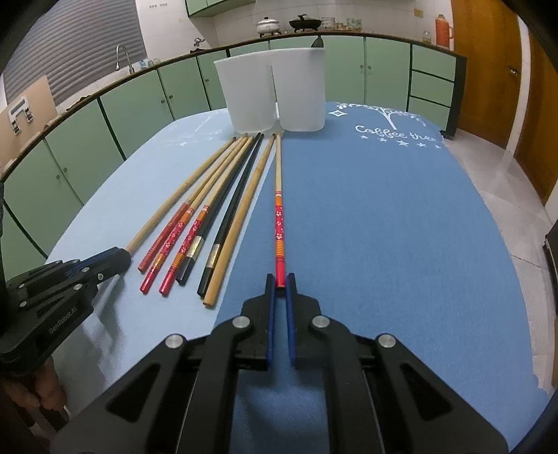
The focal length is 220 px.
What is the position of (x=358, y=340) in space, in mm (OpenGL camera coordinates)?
(29, -42, -69)

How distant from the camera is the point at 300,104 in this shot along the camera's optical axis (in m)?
0.250

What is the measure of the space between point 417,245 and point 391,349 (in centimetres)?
10.4

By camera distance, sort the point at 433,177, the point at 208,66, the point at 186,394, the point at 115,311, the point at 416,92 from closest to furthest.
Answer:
1. the point at 186,394
2. the point at 115,311
3. the point at 433,177
4. the point at 416,92
5. the point at 208,66

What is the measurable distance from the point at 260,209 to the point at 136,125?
4.939 feet

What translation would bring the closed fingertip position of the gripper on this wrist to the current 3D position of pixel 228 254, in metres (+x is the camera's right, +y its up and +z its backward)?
(-0.038, 0.018, -0.018)

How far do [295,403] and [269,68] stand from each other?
1.064 ft

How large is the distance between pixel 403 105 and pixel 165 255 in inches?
73.98

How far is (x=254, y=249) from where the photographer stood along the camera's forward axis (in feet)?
0.499

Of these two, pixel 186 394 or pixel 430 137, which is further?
pixel 430 137

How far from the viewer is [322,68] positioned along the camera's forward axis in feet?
0.692

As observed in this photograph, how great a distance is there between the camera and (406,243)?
0.452ft

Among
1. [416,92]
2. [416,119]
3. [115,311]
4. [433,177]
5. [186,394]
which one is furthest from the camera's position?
[416,92]

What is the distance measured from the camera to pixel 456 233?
135mm

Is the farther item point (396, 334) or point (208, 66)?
point (208, 66)

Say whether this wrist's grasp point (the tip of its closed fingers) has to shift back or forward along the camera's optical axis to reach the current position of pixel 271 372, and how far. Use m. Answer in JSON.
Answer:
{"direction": "back", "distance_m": 0.035}

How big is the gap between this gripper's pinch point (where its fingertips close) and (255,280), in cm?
1.8

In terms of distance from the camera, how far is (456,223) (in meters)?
0.141

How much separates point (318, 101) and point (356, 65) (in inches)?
62.57

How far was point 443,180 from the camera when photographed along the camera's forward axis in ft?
0.594

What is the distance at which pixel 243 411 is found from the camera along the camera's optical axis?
0.080 meters

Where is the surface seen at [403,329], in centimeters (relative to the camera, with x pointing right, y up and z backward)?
(7.1, -5.8, -9.8)

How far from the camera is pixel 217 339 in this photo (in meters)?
0.065

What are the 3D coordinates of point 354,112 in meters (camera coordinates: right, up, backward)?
(0.131, 0.202, -0.318)

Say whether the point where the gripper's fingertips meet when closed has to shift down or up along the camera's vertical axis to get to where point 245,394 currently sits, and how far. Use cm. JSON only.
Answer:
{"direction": "down", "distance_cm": 5.1}

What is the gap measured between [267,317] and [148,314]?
101mm
